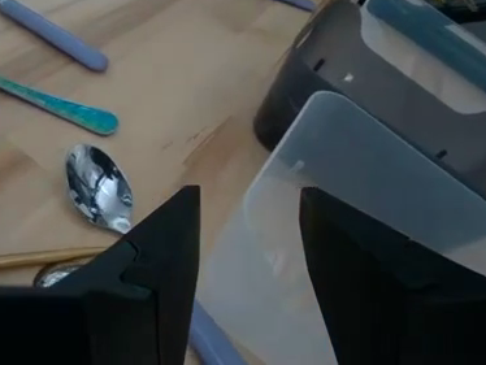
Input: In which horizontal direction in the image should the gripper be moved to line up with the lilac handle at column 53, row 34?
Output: left
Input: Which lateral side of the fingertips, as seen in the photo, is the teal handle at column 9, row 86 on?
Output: left
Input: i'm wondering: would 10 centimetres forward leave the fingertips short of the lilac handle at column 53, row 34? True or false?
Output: true
